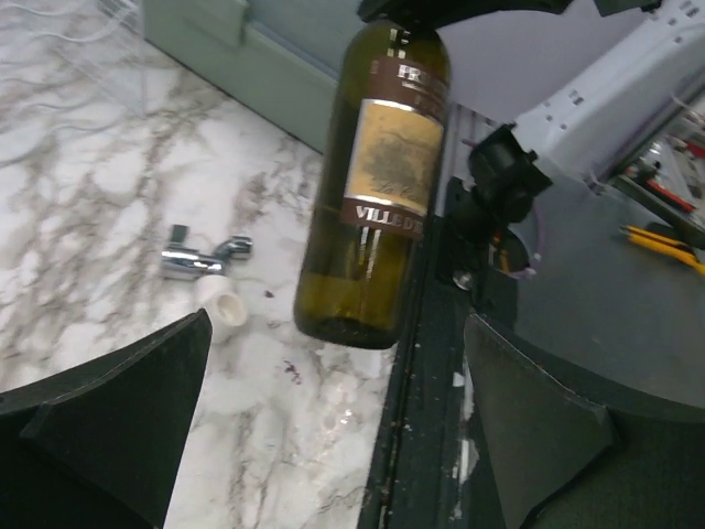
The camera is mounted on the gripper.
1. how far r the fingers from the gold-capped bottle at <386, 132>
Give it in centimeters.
The gap between the jaw tips and the gold-capped bottle at <386, 132> is about 14.4 cm.
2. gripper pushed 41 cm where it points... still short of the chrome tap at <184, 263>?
Nope.
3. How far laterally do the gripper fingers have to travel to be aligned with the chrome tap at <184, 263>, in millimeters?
To line the gripper up with the chrome tap at <184, 263>, it needs to move 148 mm left.
